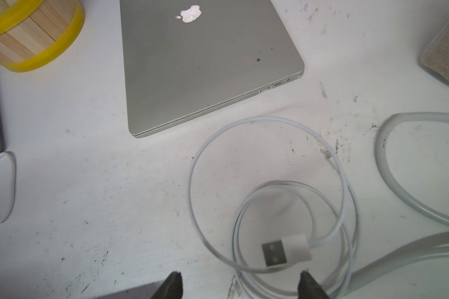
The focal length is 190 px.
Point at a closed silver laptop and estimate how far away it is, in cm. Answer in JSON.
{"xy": [205, 59], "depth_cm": 24.6}
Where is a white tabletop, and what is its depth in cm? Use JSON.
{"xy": [95, 179], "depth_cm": 22.8}
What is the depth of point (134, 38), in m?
0.28
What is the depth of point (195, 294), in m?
0.17
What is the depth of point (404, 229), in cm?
16.0
